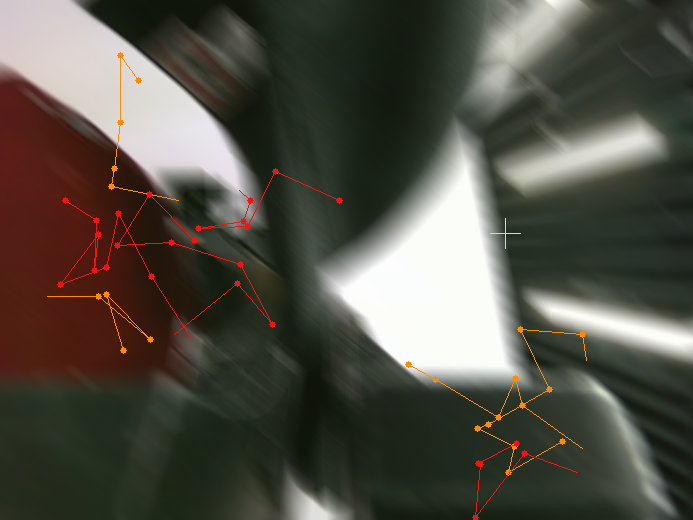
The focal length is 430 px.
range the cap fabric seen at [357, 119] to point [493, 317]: 87.8 centimetres
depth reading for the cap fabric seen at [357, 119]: 10.2 centimetres
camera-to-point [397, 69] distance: 9.7 centimetres
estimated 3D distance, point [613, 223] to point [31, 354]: 259.8 centimetres
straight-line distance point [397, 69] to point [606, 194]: 259.7 centimetres
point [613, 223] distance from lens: 222.2 centimetres
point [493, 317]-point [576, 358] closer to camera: point [493, 317]
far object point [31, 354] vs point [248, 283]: point [248, 283]
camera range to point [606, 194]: 224.8 centimetres
